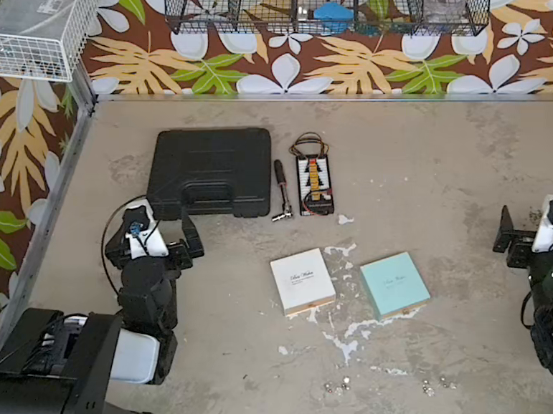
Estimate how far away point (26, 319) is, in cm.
50.4
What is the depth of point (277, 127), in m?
1.179
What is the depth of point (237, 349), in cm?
87.3
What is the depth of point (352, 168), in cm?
109.9
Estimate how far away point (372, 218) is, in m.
1.042
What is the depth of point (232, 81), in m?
1.241
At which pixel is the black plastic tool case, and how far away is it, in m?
(194, 170), 1.035 m
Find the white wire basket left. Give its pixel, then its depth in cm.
(24, 8), 86.1 cm
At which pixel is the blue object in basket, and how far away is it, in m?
(336, 16), 0.965 m
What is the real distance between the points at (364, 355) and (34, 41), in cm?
70.7
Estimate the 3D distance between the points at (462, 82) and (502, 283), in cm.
50.0
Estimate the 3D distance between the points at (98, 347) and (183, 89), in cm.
85.0
